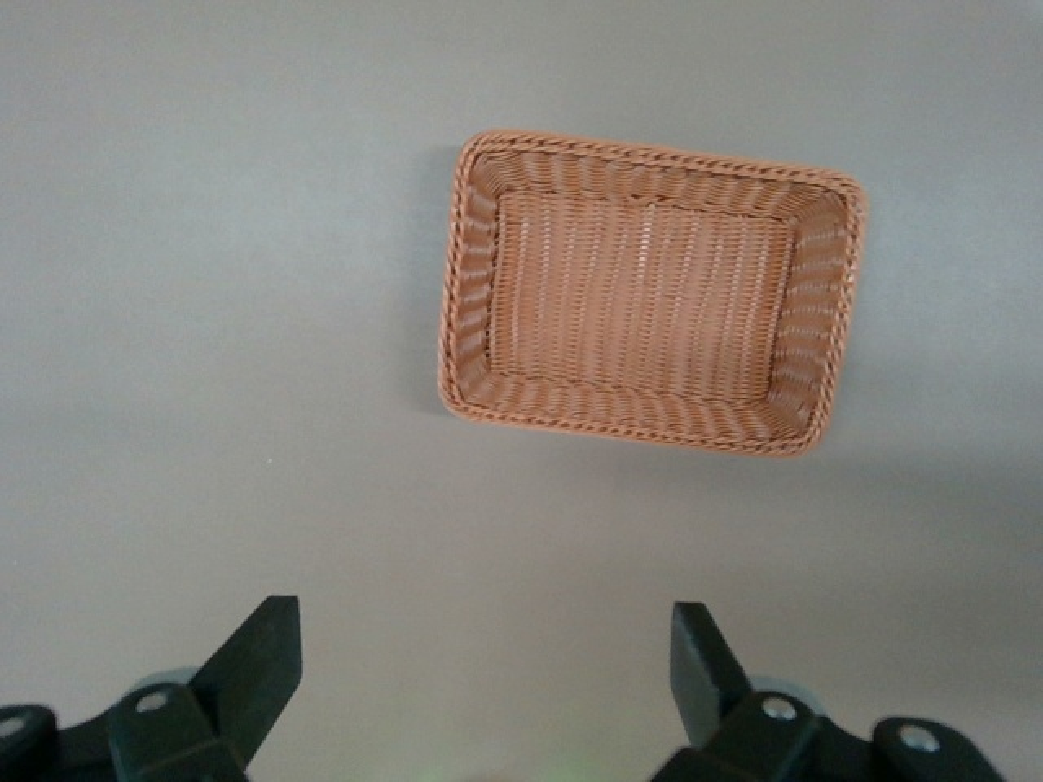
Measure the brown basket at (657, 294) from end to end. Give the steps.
Real span ≈ 34.5 cm
Edge pixels: (447, 268), (848, 318)
Span in the image = sqrt((848 - 447)^2 + (318 - 268)^2) = 404 px
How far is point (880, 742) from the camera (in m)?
0.097
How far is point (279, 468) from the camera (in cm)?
63.9
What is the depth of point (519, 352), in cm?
61.0
